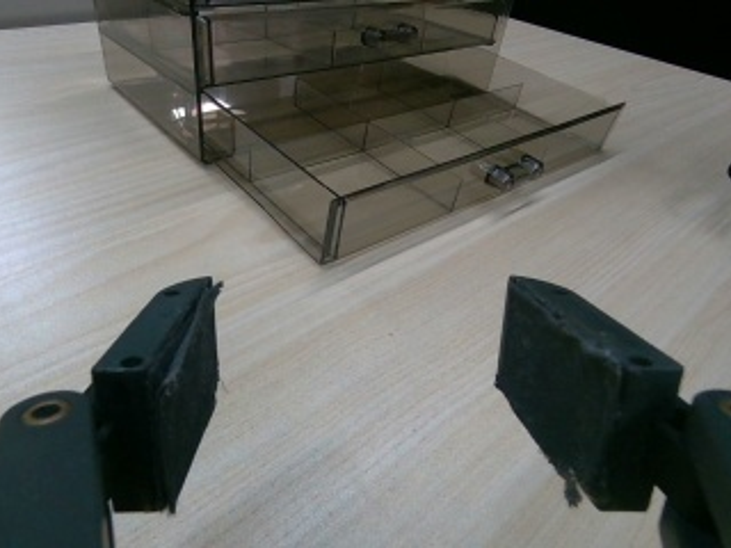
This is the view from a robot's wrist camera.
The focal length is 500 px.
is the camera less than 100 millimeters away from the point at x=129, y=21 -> No.
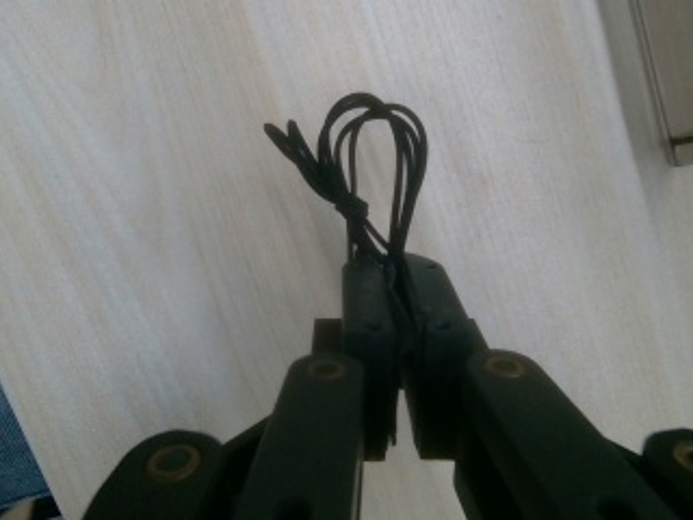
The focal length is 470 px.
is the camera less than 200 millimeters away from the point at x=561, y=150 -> Yes.
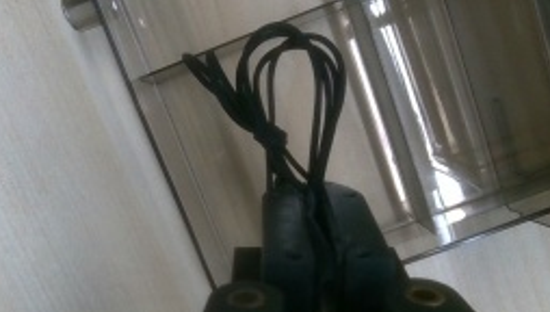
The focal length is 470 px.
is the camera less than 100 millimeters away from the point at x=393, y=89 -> No.
